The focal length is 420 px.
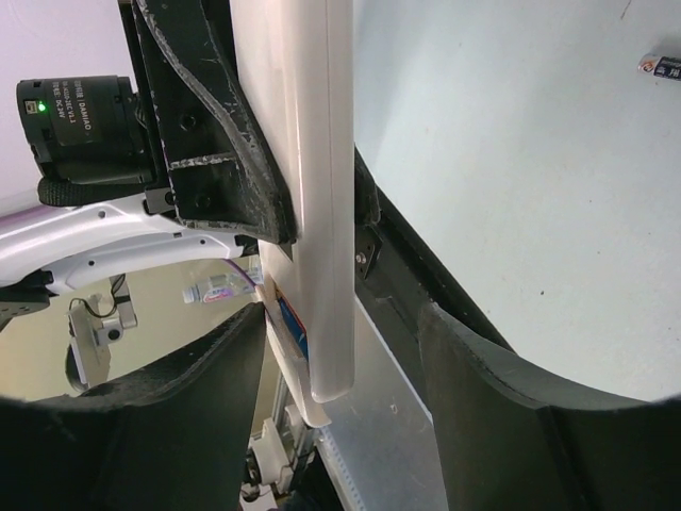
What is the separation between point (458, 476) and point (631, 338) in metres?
0.229

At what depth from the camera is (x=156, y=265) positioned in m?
0.448

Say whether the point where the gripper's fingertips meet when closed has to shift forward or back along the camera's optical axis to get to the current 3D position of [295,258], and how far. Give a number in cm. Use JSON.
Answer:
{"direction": "back", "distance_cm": 3.6}

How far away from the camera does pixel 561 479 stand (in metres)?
0.054

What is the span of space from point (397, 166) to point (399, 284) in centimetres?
13.1

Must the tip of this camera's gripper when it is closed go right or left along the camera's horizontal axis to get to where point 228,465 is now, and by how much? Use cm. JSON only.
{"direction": "left", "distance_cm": 2.5}

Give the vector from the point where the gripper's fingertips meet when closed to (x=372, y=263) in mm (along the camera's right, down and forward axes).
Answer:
(35, -10, 361)

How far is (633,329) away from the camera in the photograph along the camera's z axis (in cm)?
25.6

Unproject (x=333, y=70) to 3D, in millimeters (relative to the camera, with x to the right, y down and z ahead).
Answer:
(-3, -41, 92)

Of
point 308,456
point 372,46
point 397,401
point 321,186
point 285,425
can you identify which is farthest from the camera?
point 285,425

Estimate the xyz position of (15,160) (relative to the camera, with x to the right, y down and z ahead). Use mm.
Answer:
(-484, -144, 604)

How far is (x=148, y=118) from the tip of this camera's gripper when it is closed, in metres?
0.110

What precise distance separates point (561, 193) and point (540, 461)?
0.264 meters

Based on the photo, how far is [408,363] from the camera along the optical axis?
1.600 feet

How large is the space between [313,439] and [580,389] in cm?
90.3

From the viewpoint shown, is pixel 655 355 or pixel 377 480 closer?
pixel 655 355

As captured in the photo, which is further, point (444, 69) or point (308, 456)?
point (308, 456)

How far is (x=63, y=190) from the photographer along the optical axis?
22.2cm

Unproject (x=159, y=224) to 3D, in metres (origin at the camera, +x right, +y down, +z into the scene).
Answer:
(-0.140, -0.026, 0.313)

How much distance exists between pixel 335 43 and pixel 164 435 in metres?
0.082

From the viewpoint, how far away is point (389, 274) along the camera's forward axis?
19.16 inches

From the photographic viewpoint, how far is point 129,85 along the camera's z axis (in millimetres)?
219

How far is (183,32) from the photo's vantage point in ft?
0.448

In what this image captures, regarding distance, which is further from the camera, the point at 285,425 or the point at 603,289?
the point at 285,425

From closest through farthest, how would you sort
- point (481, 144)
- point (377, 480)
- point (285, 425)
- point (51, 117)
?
point (51, 117), point (481, 144), point (377, 480), point (285, 425)

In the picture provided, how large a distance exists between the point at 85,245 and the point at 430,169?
0.302 metres

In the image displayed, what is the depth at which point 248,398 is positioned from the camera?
11.3cm
